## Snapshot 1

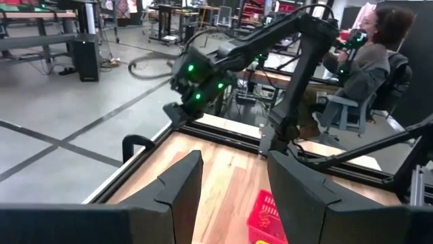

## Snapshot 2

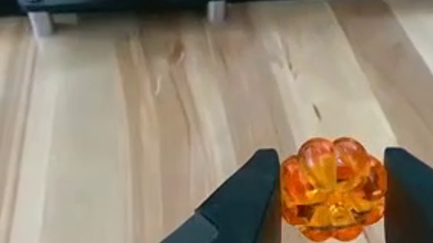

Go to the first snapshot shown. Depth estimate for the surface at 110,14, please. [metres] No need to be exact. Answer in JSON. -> {"answer_m": 5.7}
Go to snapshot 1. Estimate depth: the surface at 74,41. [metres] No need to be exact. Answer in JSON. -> {"answer_m": 3.1}
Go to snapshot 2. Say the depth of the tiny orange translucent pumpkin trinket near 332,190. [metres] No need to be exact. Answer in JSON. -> {"answer_m": 0.1}
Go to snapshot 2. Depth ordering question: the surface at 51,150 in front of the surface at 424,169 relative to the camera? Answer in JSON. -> {"answer": false}
